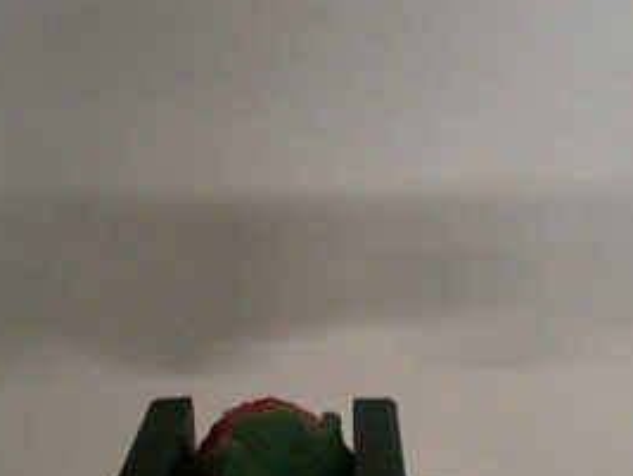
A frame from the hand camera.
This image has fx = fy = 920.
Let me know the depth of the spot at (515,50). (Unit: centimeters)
The depth is 18.9 centimeters.

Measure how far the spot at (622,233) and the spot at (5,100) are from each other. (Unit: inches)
5.5 inches or so.

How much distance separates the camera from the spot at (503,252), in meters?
Somewhere near 0.214 meters.

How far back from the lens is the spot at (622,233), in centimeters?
I'd estimate 21.0 centimeters.

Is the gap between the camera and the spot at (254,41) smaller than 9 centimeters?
No.

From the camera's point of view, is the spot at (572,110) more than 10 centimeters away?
Yes.

